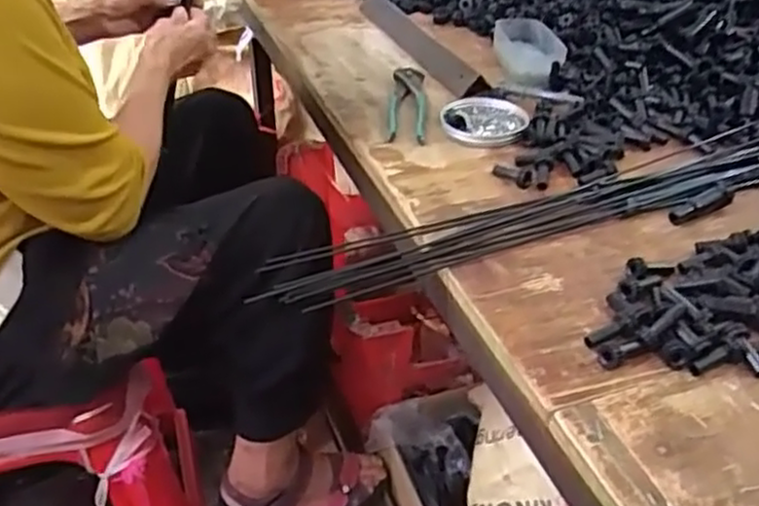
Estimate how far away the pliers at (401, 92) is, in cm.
80.8
